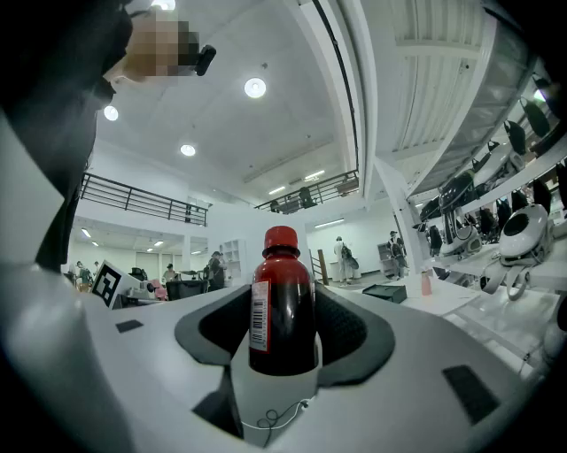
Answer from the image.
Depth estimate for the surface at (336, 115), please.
about 374 centimeters
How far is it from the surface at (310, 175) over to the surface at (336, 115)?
about 401 centimeters
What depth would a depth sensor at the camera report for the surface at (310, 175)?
about 765 centimeters
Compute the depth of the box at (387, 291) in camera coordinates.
about 62 centimeters
